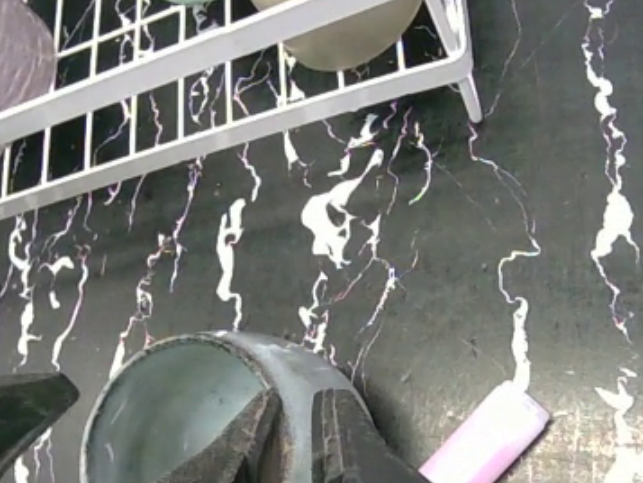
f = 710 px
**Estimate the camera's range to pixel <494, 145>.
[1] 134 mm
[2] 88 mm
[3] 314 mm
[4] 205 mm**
[3] 314 mm

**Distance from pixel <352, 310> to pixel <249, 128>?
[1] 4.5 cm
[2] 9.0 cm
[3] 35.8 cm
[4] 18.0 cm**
[2] 9.0 cm

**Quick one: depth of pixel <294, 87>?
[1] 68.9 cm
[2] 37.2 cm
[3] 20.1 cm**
[2] 37.2 cm

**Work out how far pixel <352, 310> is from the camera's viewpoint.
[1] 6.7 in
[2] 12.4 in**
[2] 12.4 in

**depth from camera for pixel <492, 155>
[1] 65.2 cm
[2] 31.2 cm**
[2] 31.2 cm

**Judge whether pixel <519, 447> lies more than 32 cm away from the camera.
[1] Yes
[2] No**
[2] No

